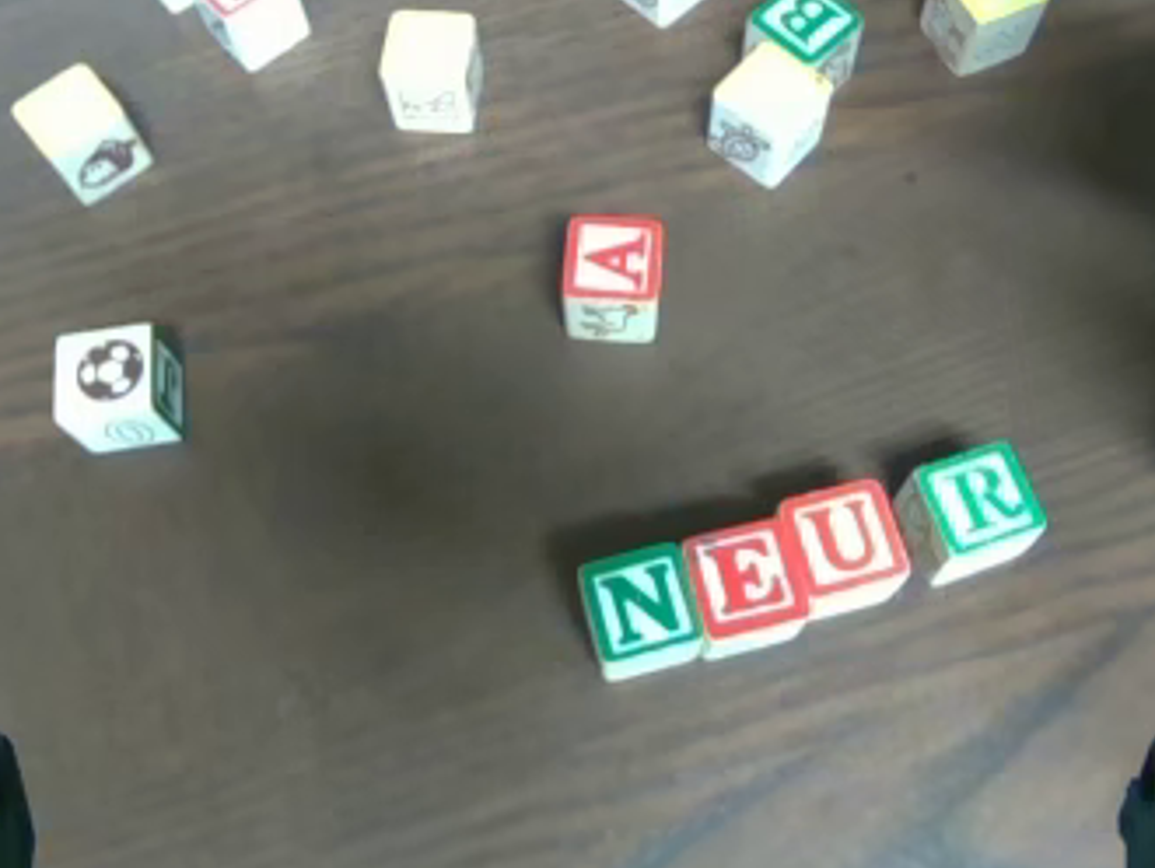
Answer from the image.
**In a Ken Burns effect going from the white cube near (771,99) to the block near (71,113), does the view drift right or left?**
left

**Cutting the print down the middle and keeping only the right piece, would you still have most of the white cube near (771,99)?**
yes

